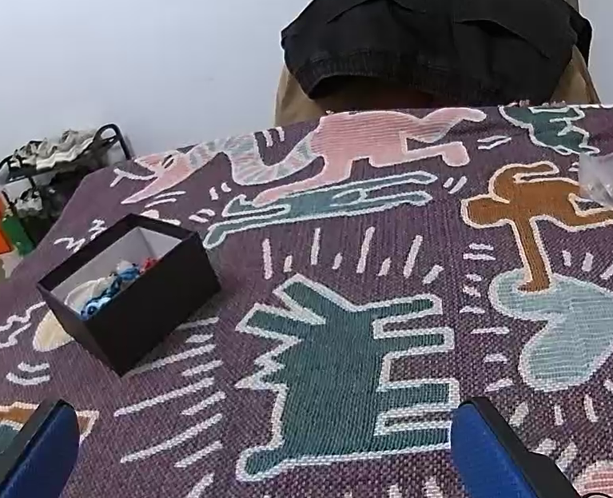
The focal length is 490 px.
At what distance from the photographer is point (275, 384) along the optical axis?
31.4 cm

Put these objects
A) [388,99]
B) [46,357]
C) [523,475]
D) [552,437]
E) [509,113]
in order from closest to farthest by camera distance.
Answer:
1. [523,475]
2. [552,437]
3. [46,357]
4. [509,113]
5. [388,99]

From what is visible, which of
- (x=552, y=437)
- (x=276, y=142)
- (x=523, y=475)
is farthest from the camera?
(x=276, y=142)

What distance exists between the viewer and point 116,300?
33.2 centimetres

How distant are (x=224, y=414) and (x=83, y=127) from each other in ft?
6.754

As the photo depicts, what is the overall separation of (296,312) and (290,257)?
0.073 metres

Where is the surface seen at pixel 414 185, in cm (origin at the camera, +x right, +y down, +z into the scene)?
(10.8, -6.4, 48.1)

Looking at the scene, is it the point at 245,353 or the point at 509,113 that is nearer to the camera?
the point at 245,353

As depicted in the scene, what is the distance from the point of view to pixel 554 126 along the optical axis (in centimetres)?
50.7

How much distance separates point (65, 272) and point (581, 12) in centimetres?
184.0

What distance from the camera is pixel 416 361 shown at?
30.4 cm

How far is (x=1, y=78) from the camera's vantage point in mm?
1877

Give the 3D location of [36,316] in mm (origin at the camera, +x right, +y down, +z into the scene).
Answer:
(-271, 67, 440)

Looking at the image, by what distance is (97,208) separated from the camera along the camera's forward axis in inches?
24.07

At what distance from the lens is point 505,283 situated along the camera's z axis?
0.342m

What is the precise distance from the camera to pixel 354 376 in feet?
1.005

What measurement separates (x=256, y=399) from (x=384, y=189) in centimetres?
26.1

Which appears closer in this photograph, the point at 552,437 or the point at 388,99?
the point at 552,437

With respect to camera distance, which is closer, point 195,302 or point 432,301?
point 432,301

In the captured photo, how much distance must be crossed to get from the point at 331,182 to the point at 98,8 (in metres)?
1.690

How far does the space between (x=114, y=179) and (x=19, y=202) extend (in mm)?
1750

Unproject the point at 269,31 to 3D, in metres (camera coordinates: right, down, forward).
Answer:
(-0.124, -0.812, 1.712)

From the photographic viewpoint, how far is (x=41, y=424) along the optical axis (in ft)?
0.296
